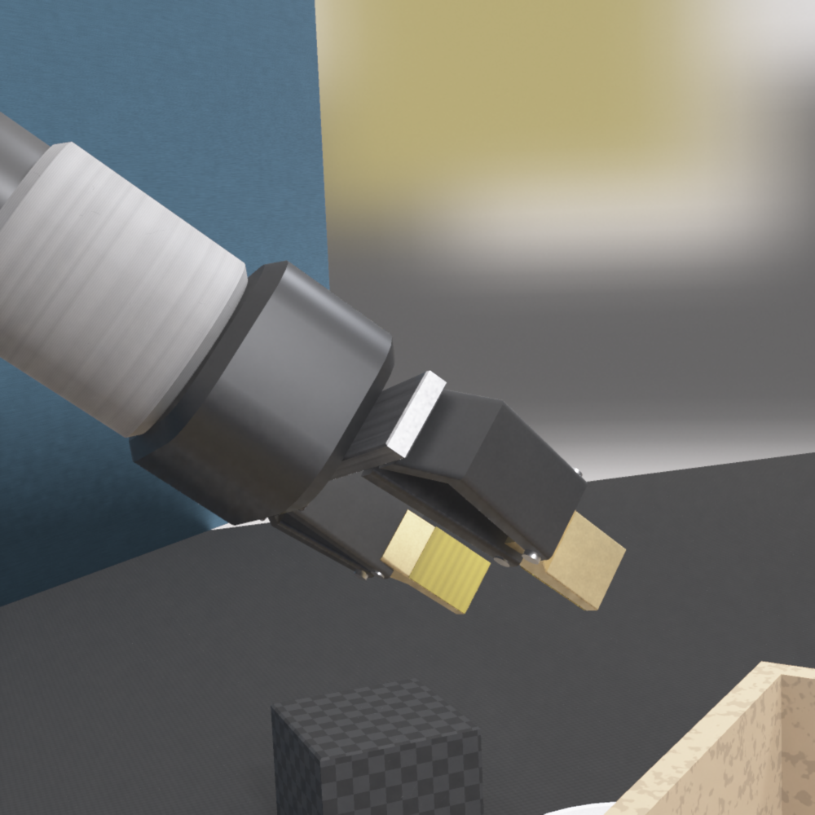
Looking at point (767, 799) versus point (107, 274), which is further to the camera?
point (767, 799)

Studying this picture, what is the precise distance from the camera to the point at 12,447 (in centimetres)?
392.8

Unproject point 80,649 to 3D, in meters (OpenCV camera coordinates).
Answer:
(-0.866, 0.642, 3.457)

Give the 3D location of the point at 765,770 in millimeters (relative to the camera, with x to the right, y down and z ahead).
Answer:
(98, 99, 357)

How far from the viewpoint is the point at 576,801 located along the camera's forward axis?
2.425 m

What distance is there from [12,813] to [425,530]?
232.2 centimetres

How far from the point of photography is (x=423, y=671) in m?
3.169

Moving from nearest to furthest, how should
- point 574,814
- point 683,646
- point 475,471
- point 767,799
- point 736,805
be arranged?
point 475,471 < point 736,805 < point 767,799 < point 574,814 < point 683,646

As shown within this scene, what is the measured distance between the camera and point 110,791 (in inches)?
100.71

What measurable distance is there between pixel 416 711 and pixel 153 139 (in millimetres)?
2774

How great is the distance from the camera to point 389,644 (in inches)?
133.54

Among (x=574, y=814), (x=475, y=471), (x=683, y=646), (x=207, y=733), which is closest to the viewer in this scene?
(x=475, y=471)

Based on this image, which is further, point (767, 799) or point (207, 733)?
point (207, 733)

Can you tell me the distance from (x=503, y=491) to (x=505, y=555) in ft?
0.096

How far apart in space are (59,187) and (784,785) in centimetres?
25.5

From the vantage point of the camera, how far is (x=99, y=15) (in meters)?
4.213

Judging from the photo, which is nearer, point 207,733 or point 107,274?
point 107,274

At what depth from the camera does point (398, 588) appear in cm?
391.0

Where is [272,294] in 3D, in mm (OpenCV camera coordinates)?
(-33, -28, 321)

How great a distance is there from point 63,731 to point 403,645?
2.964 feet

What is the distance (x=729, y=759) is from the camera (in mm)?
330

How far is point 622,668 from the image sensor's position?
3.130 m

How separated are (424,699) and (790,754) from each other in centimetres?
200.0
